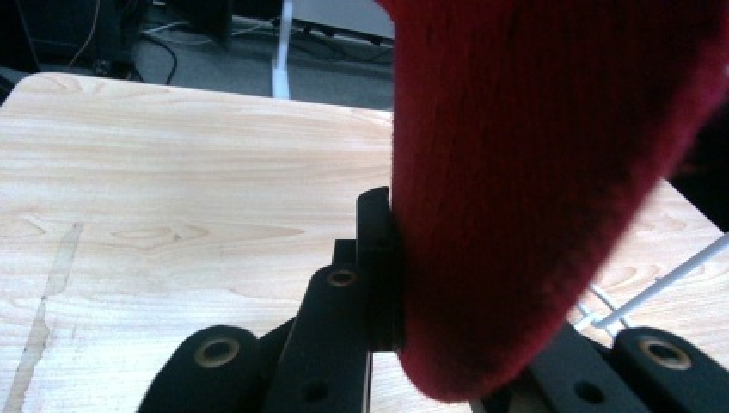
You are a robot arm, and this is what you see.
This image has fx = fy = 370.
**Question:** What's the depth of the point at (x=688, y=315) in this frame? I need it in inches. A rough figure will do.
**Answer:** Around 14 inches.

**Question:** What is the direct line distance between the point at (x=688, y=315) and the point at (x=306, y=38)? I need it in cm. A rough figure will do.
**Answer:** approx 191 centimetres

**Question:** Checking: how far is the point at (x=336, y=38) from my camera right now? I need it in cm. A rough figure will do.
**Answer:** Approximately 198 centimetres.

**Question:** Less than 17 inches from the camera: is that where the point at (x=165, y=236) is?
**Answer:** Yes.

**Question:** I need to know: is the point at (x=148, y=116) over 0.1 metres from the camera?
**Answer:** Yes.

